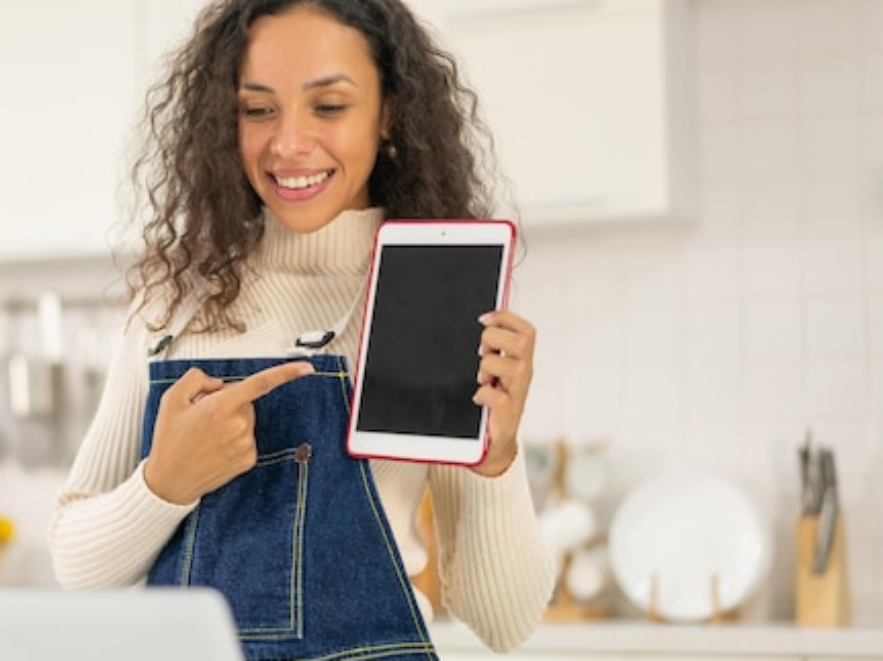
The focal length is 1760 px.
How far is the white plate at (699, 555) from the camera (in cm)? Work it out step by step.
Edge pixels: (607, 546), (771, 546)
Actual size: about 30.3 cm
Size in the image = 771 - 607 = 164 px
Distance from the camera = focal length * actual size / size in the image = 1760 * 30.3 / 164 = 325.2 cm
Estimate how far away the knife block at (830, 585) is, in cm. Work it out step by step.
Edge pixels: (818, 515), (817, 627)
Actual size: about 19.5 cm
Size in the image = sqrt((818 - 817)^2 + (627 - 515)^2) = 112 px
Distance from the camera = focal length * actual size / size in the image = 1760 * 19.5 / 112 = 306.4 cm
